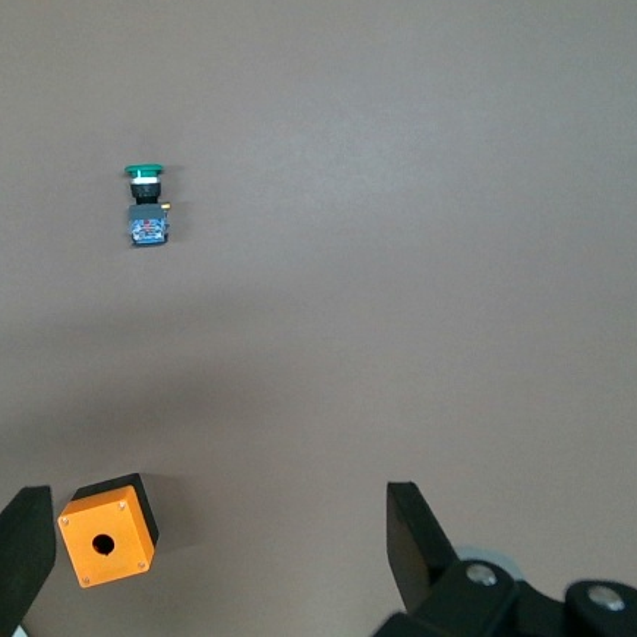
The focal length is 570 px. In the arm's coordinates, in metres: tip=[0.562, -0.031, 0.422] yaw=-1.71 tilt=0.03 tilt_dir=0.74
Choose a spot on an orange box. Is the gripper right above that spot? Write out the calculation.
Orange box: at (106, 523)
Where the gripper would land: (255, 306)
Offset right in the picture ≈ -0.147 m
Offset up in the picture ≈ -0.203 m
Picture right, in the arm's axes = (cos(yaw), sin(yaw)) = (cos(-1.71), sin(-1.71)) = (-0.139, -0.990)
Picture up, in the arm's axes = (-sin(yaw), cos(yaw)) = (0.990, -0.139)
Move = offset right · picture right + offset up · picture up = -0.147 · (-0.139, -0.990) + (-0.203) · (0.990, -0.139) = (-0.181, 0.174) m
Target = tip + move = (0.562, -0.031) + (-0.181, 0.174) = (0.381, 0.143) m
Length of the move = √((-0.181)² + 0.174²) = 0.251 m
Lined up (within 0.02 m)? 0.251 ≥ 0.02, so no
